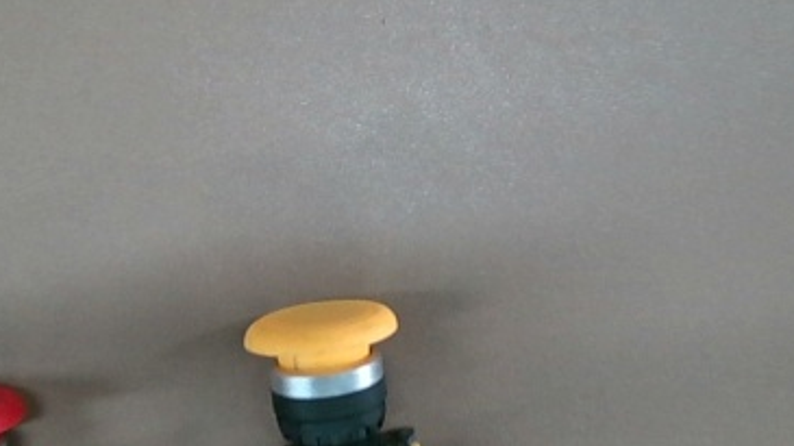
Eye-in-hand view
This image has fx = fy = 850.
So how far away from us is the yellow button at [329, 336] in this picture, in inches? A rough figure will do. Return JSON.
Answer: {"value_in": 9}
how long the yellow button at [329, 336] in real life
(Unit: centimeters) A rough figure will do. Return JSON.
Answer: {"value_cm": 4}
